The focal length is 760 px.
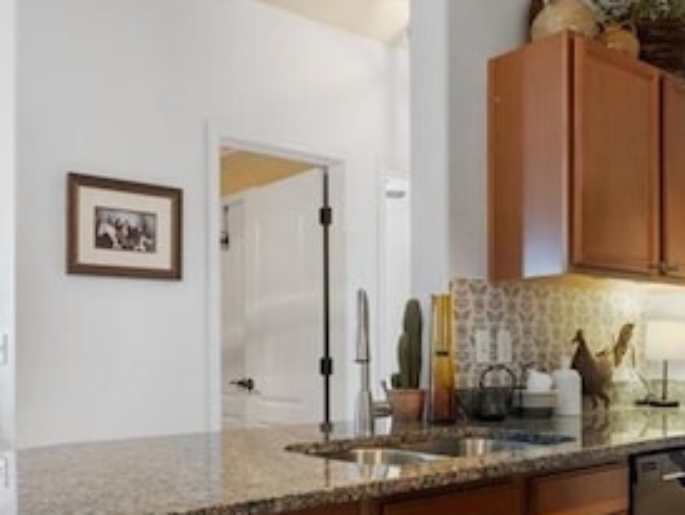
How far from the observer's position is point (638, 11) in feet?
10.6

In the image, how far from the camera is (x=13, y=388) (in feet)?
9.43

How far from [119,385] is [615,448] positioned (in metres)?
2.01

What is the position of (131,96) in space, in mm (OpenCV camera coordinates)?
(-907, -669, 3316)

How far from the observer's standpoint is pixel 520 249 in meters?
2.77

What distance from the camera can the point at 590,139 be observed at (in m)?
2.72

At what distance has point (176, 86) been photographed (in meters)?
3.48

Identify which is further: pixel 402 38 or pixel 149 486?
pixel 402 38

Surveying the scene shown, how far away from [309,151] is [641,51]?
1.53m

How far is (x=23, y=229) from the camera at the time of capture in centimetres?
294

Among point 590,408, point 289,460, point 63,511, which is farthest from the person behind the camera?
point 590,408

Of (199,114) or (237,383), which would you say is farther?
(237,383)

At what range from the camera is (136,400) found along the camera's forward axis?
10.4ft

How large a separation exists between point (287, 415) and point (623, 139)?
6.90ft

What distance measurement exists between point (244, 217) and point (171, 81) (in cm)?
115

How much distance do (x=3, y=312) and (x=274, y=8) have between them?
6.39 ft

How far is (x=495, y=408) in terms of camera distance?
8.54ft

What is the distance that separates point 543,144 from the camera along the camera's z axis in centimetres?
273

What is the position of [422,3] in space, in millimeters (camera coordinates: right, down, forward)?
(272, -879, 2886)

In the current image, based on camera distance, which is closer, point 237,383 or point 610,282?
point 610,282

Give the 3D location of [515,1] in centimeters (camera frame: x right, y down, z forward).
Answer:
(63, -93, 305)

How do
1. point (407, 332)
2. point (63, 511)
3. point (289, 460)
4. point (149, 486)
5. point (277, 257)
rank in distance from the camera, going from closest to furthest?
point (63, 511) < point (149, 486) < point (289, 460) < point (407, 332) < point (277, 257)

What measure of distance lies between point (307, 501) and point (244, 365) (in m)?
3.03
